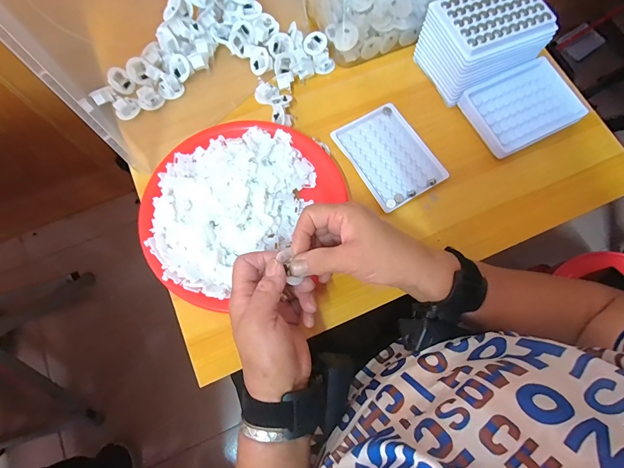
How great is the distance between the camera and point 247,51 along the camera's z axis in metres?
0.465

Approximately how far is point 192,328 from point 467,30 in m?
0.463

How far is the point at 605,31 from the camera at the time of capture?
1047mm

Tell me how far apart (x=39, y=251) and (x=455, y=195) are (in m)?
1.048

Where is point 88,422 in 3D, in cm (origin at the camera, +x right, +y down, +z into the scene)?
(-51.0, 43.3, 77.0)

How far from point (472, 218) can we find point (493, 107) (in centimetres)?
14.5

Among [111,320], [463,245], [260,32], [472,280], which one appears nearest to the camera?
[472,280]

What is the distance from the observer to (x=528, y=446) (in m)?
0.173

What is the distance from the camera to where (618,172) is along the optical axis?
1.388ft

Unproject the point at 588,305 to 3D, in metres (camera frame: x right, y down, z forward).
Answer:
(0.259, 0.067, 0.300)

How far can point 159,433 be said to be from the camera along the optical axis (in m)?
0.812

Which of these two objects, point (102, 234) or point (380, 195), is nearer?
point (380, 195)

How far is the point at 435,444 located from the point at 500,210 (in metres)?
0.309

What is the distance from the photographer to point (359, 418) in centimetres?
26.9

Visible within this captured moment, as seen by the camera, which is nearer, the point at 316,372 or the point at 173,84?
the point at 316,372

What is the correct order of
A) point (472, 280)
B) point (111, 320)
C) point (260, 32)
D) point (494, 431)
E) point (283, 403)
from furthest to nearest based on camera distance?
point (111, 320), point (260, 32), point (472, 280), point (283, 403), point (494, 431)

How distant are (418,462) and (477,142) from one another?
1.263ft

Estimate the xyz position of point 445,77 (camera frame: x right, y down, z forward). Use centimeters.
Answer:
(17.1, -19.9, 43.4)

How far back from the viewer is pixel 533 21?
394 millimetres

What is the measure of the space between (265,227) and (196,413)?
71.9 cm

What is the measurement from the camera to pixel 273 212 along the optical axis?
0.391m

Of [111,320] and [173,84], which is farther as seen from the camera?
[111,320]

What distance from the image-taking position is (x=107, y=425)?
2.601 ft
